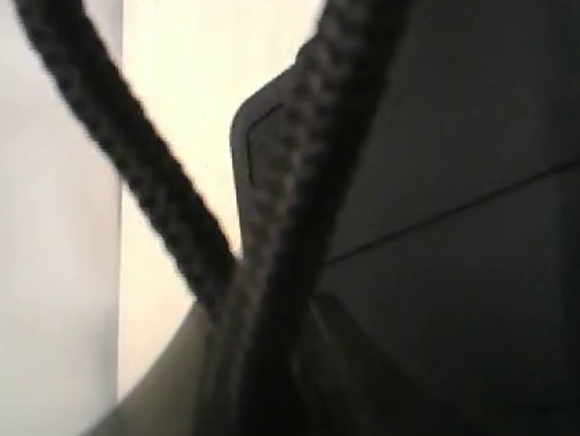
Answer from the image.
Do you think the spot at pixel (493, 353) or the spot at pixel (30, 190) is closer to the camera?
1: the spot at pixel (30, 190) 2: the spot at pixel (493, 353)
2
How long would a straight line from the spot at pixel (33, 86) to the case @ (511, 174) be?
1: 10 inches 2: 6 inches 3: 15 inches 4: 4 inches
3
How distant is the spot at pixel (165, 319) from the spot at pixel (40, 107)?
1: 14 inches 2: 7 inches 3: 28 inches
2
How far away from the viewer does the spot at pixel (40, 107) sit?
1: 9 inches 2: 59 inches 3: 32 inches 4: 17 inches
4
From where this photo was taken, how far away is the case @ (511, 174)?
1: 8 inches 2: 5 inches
2
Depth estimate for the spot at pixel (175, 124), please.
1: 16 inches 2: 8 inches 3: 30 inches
1
